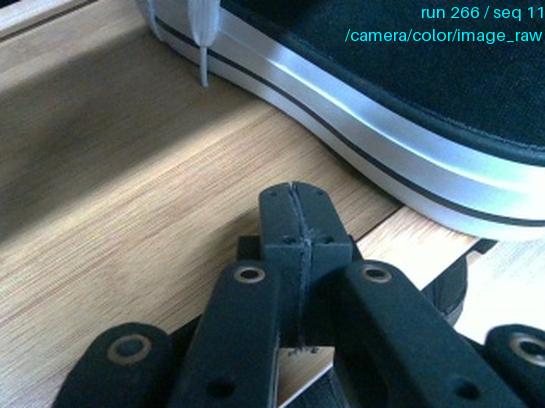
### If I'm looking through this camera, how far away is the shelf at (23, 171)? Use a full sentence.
The camera is separated from the shelf at (23, 171) by 0.132m.

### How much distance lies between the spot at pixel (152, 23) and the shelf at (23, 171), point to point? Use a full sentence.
The real-world distance between the spot at pixel (152, 23) and the shelf at (23, 171) is approximately 0.084m.

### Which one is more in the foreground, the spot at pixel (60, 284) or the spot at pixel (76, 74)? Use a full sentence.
Looking at the spot at pixel (60, 284) and the spot at pixel (76, 74), the camera sits closer to the spot at pixel (60, 284).

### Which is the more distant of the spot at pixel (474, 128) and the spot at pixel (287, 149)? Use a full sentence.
Ranking the spot at pixel (474, 128) and the spot at pixel (287, 149) by depth, the farther comes out as the spot at pixel (287, 149).

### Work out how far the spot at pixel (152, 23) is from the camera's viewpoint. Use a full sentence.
Judging by eye, the spot at pixel (152, 23) is 0.162m from the camera.

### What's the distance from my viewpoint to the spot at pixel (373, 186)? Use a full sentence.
The camera is separated from the spot at pixel (373, 186) by 0.124m.

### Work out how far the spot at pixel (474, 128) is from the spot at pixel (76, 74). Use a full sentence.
distance from the spot at pixel (474, 128) to the spot at pixel (76, 74) is roughly 0.156m

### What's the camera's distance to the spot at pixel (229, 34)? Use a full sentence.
The camera is separated from the spot at pixel (229, 34) by 0.131m.

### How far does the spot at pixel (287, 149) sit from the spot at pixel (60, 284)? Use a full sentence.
As the crow flies, the spot at pixel (60, 284) to the spot at pixel (287, 149) is 0.085m.

